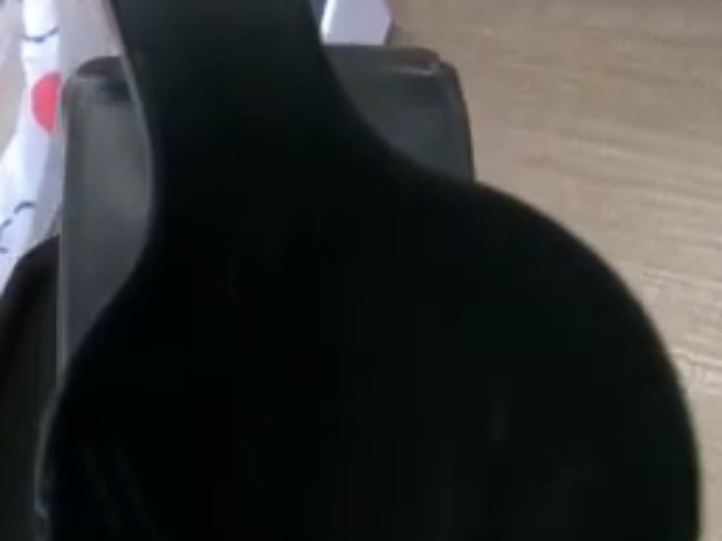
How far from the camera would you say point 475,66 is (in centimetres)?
40.7

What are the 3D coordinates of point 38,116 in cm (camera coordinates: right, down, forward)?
(-13.7, -6.7, 37.9)

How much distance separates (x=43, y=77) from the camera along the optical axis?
1.251 feet

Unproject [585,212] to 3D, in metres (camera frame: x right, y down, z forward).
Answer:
(0.081, -0.022, 0.378)

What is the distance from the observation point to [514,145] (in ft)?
1.29

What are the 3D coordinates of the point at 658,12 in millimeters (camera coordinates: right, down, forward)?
(110, -99, 395)

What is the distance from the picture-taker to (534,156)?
390mm

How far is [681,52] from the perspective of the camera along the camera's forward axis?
0.39 m

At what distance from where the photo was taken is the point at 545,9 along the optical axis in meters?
0.41

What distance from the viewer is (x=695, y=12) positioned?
15.43 inches

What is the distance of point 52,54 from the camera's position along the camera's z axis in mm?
384

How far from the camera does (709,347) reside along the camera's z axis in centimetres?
35.5
